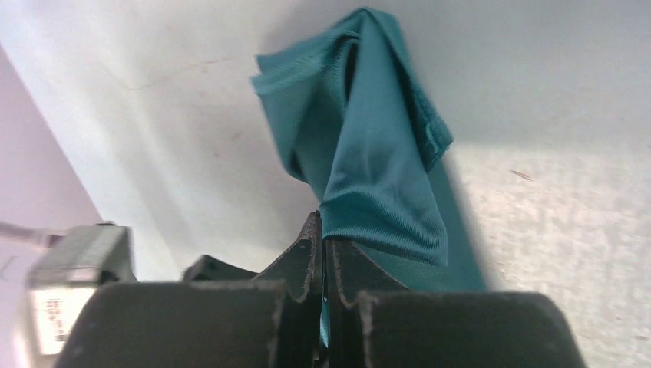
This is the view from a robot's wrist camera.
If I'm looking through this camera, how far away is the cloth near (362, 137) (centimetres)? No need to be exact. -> about 13 centimetres
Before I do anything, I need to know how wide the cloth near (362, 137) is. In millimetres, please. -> about 76 millimetres
